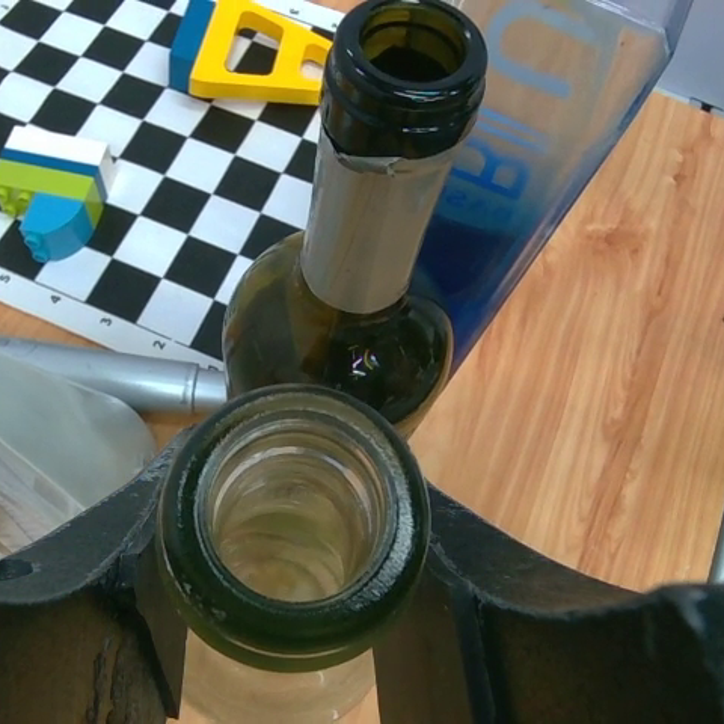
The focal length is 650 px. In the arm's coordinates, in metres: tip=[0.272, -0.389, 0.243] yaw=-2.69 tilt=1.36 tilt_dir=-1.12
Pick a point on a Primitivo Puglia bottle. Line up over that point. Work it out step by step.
Primitivo Puglia bottle: pixel (329, 325)
Going straight down, the gripper lands at: (277, 589)
Error right in the image ≈ 0.012 m
Error up in the image ≈ 0.035 m
Image right, in the arm's axes = (cos(yaw), sin(yaw)) = (cos(-2.69), sin(-2.69)) = (-0.900, -0.436)
Image up, in the arm's axes = (-sin(yaw), cos(yaw)) = (0.436, -0.900)
Move = error right × image right + error up × image up = 0.012 × (-0.900, -0.436) + 0.035 × (0.436, -0.900) = (0.004, -0.037) m
New position = tip + move = (0.272, -0.389) + (0.004, -0.037) = (0.276, -0.426) m
Distance to move = √(0.004² + (-0.037)²) = 0.037 m
Lined up already (within 0.02 m)? 0.037 ≥ 0.02, so no
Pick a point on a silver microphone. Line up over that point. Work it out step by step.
Silver microphone: pixel (160, 385)
Going straight down, the gripper lands at: (277, 589)
Error right in the image ≈ -0.067 m
Error up in the image ≈ 0.104 m
Image right, in the arm's axes = (cos(yaw), sin(yaw)) = (cos(-2.69), sin(-2.69)) = (-0.900, -0.436)
Image up, in the arm's axes = (-sin(yaw), cos(yaw)) = (0.436, -0.900)
Move = error right × image right + error up × image up = -0.067 × (-0.900, -0.436) + 0.104 × (0.436, -0.900) = (0.106, -0.064) m
New position = tip + move = (0.272, -0.389) + (0.106, -0.064) = (0.378, -0.453) m
Distance to move = √(0.106² + (-0.064)²) = 0.124 m
Lined up already (within 0.02 m)? 0.124 ≥ 0.02, so no
